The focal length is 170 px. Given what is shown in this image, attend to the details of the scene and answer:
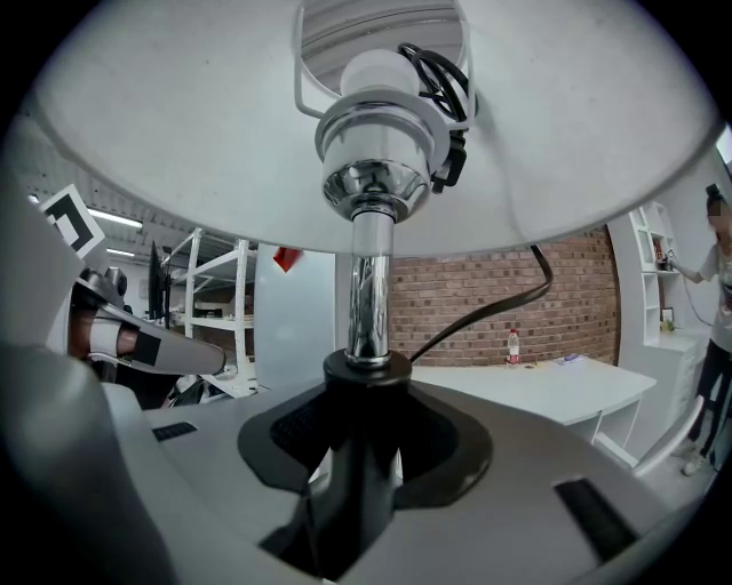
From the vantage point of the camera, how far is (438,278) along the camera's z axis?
44.10 inches

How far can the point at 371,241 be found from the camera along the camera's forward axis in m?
0.075

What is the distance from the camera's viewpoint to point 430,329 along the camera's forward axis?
110.8 centimetres

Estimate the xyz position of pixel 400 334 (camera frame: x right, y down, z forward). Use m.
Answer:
(0.236, 0.290, 1.169)

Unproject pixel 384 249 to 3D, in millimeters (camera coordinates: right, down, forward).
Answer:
(8, -19, 76)

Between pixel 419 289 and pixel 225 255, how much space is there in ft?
4.234

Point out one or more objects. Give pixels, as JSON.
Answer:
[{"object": "black cord", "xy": [492, 310]}]

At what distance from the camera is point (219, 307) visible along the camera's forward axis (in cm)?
144.7

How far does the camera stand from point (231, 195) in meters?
0.098

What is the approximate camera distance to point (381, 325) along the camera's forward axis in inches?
2.95

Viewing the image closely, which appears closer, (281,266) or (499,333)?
(281,266)

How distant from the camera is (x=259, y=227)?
0.388ft

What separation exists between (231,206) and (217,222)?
1.5cm

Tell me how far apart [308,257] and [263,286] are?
31.0 cm

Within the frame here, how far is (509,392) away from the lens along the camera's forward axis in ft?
1.717

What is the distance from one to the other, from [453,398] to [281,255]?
86.4 cm

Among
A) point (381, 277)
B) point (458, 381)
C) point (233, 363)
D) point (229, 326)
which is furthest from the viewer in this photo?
point (233, 363)

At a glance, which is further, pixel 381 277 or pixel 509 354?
pixel 509 354
